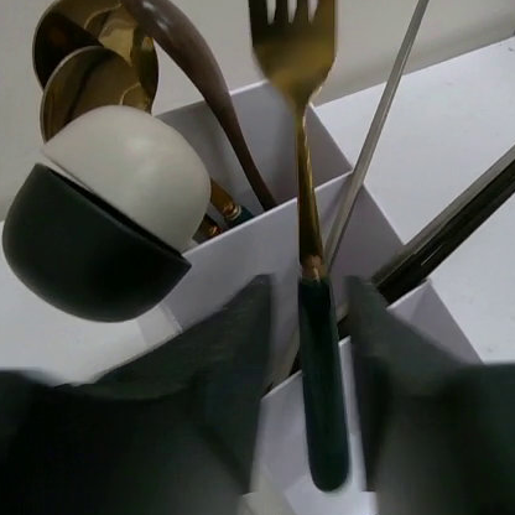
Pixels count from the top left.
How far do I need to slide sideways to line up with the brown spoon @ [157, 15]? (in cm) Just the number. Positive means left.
4.6

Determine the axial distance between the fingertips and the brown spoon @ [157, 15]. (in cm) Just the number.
6.4

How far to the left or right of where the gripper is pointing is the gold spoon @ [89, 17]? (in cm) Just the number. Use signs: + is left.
6.3

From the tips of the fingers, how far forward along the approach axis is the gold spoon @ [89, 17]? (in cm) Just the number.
5.6

